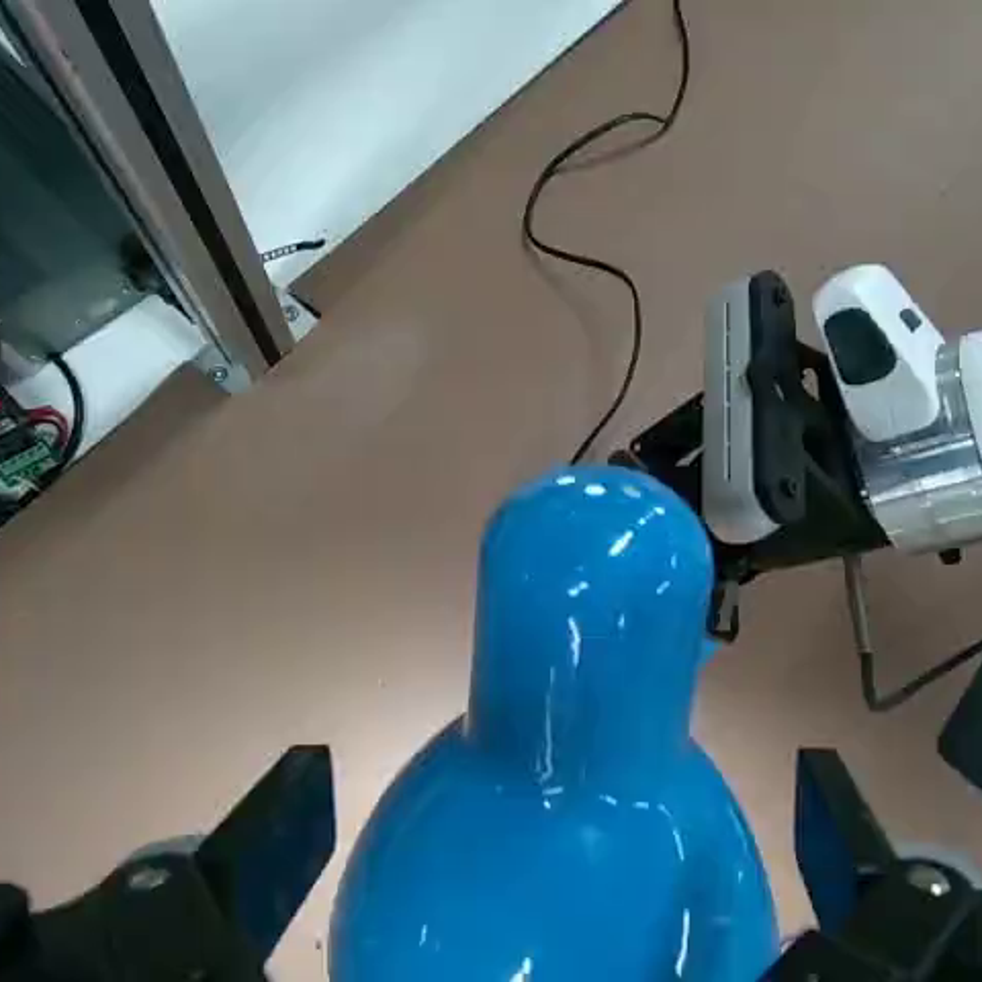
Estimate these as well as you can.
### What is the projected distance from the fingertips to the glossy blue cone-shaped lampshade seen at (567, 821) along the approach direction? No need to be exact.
1 centimeter.

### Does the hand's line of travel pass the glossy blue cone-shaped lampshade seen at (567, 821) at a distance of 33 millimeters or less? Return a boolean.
True

